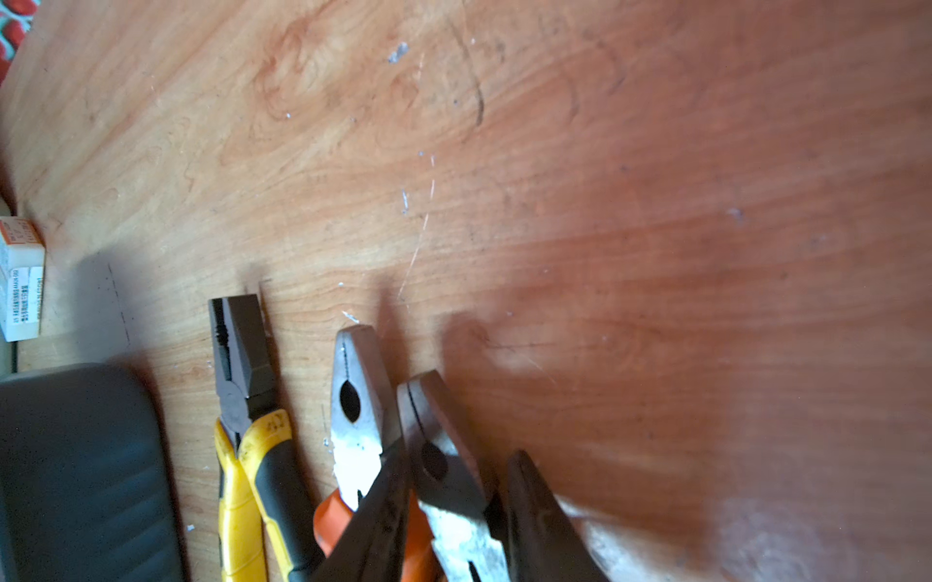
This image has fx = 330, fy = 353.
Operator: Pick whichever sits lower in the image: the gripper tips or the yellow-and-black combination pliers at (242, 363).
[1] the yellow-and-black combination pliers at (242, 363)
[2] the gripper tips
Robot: [2]
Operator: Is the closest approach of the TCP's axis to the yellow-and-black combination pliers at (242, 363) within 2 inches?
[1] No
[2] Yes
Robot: [1]
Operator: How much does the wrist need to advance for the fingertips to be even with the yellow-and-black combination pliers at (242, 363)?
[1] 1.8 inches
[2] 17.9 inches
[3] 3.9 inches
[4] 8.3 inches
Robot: [1]
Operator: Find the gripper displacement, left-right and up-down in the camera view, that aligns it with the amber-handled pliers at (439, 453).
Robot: Left 0.2 inches and up 0.3 inches
